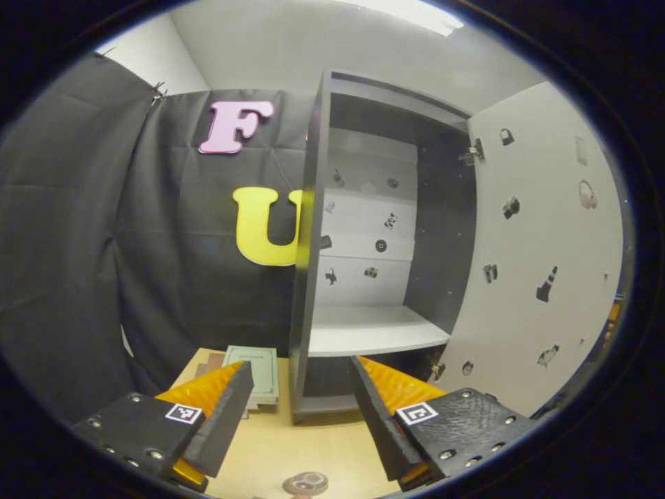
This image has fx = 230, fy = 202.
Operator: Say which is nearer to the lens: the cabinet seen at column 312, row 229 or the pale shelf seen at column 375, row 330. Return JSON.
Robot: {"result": "cabinet"}
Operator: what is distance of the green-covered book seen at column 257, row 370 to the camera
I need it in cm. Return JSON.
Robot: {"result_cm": 56.8}
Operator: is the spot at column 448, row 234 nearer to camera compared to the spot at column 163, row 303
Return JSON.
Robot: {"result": true}
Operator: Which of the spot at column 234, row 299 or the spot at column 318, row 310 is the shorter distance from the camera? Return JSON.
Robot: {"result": "spot at column 318, row 310"}
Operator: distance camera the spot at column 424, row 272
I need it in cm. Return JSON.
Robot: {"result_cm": 65.1}
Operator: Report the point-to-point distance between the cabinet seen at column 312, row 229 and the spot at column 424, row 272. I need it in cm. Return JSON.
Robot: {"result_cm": 45.6}
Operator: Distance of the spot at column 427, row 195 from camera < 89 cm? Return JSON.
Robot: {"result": true}
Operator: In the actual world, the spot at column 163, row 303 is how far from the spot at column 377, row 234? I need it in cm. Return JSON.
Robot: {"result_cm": 88.9}
